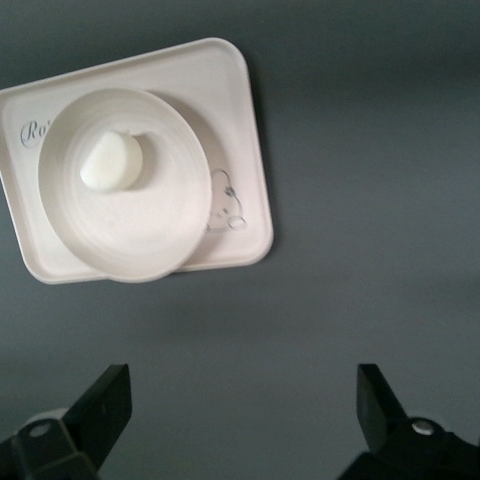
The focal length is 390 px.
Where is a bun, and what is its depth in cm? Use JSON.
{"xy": [111, 160], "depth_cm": 36.6}
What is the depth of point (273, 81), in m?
0.36
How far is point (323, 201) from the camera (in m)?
0.38
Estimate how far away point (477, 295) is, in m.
0.37
